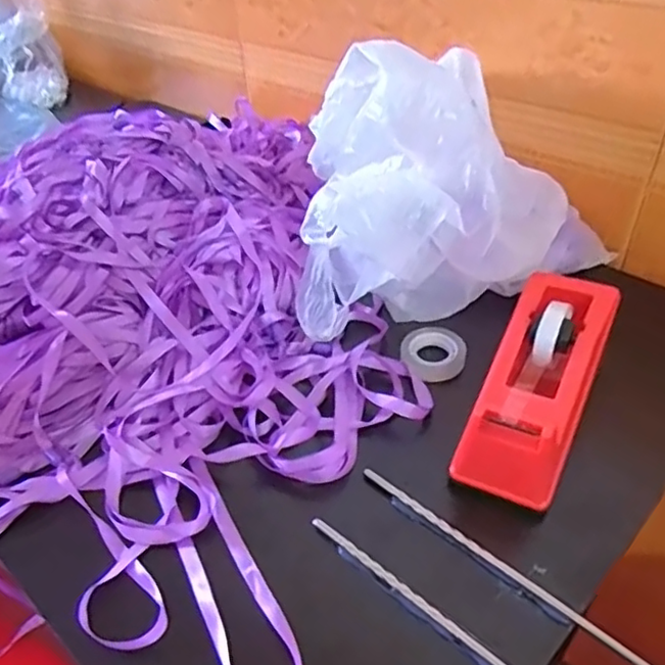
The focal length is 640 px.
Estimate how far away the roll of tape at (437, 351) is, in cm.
49.1
